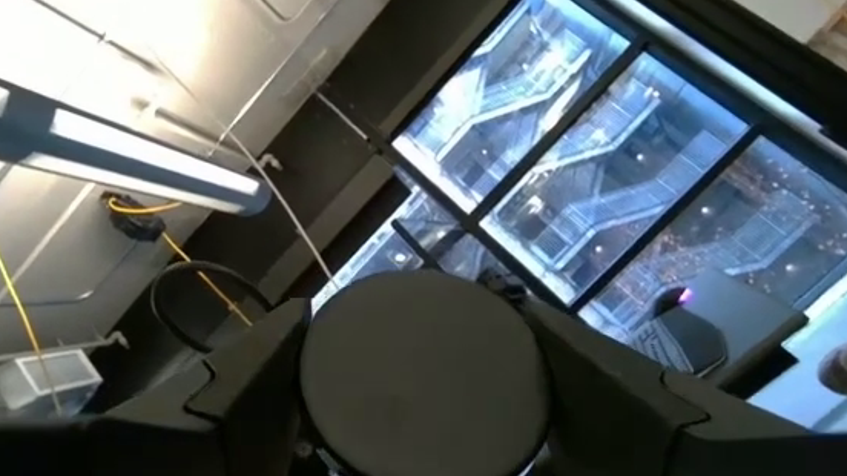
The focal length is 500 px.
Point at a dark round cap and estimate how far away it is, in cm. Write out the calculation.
Location: (422, 376)
Edges: (303, 397), (546, 376)
Size in the image = sqrt((546 - 303)^2 + (397 - 376)^2) = 244 px
Actual size: about 4.3 cm
Distance from the camera = focal length * actual size / size in the image = 500 * 4.3 / 244 = 8.8 cm
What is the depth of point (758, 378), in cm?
77.8
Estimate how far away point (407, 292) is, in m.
0.10
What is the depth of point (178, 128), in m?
2.34
